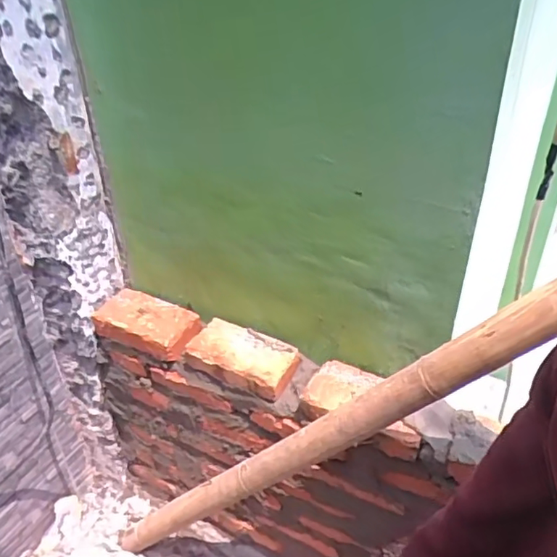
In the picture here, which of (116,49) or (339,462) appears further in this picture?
(339,462)

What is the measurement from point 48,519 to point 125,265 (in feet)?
2.107

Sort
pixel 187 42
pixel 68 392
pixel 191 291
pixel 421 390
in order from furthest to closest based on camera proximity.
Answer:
pixel 68 392
pixel 191 291
pixel 421 390
pixel 187 42

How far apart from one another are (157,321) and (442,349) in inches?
22.58

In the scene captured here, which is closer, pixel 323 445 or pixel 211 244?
pixel 323 445

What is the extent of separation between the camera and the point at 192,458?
3.805ft

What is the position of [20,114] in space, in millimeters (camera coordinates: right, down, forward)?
(-398, -254, 851)

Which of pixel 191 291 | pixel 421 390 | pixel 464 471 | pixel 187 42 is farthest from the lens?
pixel 191 291

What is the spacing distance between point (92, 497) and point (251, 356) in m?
0.695

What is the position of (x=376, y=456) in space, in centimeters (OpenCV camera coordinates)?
(15.4, 28.0, 86.8)

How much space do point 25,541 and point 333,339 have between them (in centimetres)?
87.1

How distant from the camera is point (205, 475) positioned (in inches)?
45.75

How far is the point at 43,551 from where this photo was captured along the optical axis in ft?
4.085

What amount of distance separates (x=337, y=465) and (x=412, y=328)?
27.3cm

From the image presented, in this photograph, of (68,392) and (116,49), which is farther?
(68,392)

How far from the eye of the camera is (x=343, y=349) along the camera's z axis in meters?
0.922

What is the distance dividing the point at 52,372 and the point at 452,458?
818 mm

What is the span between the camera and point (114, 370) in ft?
3.717

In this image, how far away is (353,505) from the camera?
962 mm

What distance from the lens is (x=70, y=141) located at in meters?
0.906

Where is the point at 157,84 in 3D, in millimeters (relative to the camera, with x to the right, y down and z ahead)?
(-169, -272, 772)

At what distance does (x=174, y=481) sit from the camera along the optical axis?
1245 mm

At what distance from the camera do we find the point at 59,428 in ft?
4.027
